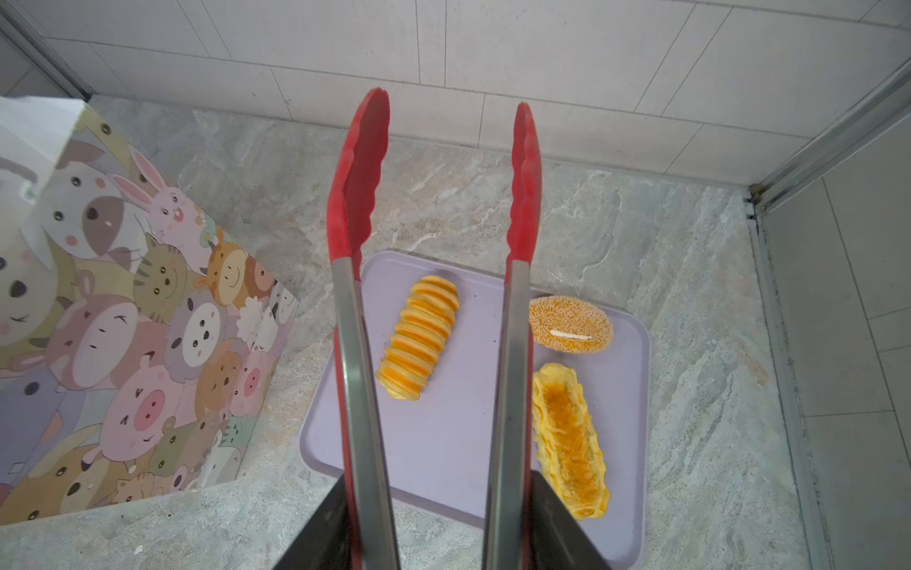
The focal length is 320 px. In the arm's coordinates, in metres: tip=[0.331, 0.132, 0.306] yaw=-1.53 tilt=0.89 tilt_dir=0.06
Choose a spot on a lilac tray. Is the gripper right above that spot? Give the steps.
Lilac tray: pixel (438, 428)
Where the gripper would land: (442, 470)
Gap right in the image ≈ -0.004 m
Gap up in the image ≈ 0.041 m
Image right, in the arm's axes = (cos(yaw), sin(yaw)) = (cos(-1.53), sin(-1.53)) = (0.041, -0.999)
Image up, in the arm's axes = (-sin(yaw), cos(yaw)) = (0.999, 0.041)
Move = gap right * image right + gap up * image up = -0.004 * (0.041, -0.999) + 0.041 * (0.999, 0.041) = (0.041, 0.006) m
Target = tip + move = (0.331, 0.132) + (0.041, 0.006) = (0.372, 0.138) m
Length of the move = sqrt(0.041^2 + 0.006^2) = 0.041 m
Lined up (within 0.02 m)? 0.041 >= 0.02, so no
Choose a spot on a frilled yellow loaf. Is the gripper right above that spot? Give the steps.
Frilled yellow loaf: pixel (571, 456)
Where the gripper would land: (442, 470)
Gap right in the image ≈ 0.131 m
Gap up in the image ≈ 0.012 m
Image right, in the arm's axes = (cos(yaw), sin(yaw)) = (cos(-1.53), sin(-1.53)) = (0.041, -0.999)
Image up, in the arm's axes = (-sin(yaw), cos(yaw)) = (0.999, 0.041)
Move = gap right * image right + gap up * image up = 0.131 * (0.041, -0.999) + 0.012 * (0.999, 0.041) = (0.017, -0.130) m
Target = tip + move = (0.331, 0.132) + (0.017, -0.130) = (0.348, 0.002) m
Length of the move = sqrt(0.017^2 + (-0.130)^2) = 0.131 m
Lined up (within 0.02 m)? 0.131 >= 0.02, so no
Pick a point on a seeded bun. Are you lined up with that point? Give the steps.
Seeded bun: pixel (571, 327)
Where the gripper would land: (442, 470)
Gap right in the image ≈ 0.149 m
Gap up in the image ≈ 0.136 m
Image right, in the arm's axes = (cos(yaw), sin(yaw)) = (cos(-1.53), sin(-1.53)) = (0.041, -0.999)
Image up, in the arm's axes = (-sin(yaw), cos(yaw)) = (0.999, 0.041)
Move = gap right * image right + gap up * image up = 0.149 * (0.041, -0.999) + 0.136 * (0.999, 0.041) = (0.142, -0.143) m
Target = tip + move = (0.331, 0.132) + (0.142, -0.143) = (0.473, -0.011) m
Length of the move = sqrt(0.142^2 + (-0.143)^2) = 0.202 m
Lined up (within 0.02 m)? 0.202 >= 0.02, so no
